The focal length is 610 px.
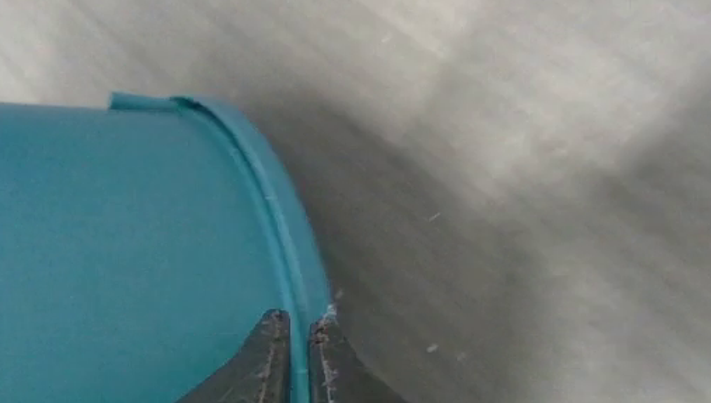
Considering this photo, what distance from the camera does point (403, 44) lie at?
0.22 metres

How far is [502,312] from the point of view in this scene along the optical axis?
0.22 metres

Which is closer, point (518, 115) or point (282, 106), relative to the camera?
point (518, 115)

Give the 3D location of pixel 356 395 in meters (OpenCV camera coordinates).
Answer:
(0.000, 0.029, 0.089)

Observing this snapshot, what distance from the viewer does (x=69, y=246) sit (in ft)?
0.44

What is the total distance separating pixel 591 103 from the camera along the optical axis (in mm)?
192

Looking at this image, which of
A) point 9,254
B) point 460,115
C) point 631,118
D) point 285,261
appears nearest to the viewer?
point 9,254

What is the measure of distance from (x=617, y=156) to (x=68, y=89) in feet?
0.93

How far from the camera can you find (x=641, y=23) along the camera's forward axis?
182 mm

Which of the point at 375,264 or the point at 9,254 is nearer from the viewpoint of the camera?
the point at 9,254

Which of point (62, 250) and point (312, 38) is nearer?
point (62, 250)

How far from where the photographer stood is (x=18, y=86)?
1.177 ft

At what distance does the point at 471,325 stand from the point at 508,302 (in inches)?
0.67

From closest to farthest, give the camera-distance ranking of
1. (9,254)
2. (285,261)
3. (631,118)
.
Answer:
(9,254), (285,261), (631,118)

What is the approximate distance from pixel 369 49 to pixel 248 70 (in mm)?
60

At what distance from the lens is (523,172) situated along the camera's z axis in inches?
8.09

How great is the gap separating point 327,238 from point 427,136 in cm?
6.1

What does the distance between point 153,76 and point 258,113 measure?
69 mm

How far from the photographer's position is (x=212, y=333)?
14.1 cm

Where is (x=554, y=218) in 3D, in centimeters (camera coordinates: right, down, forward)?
(6.4, 0.6, 20.2)

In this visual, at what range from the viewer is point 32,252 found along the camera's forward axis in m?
0.13

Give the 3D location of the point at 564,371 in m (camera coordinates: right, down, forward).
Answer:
(0.071, 0.058, 0.207)
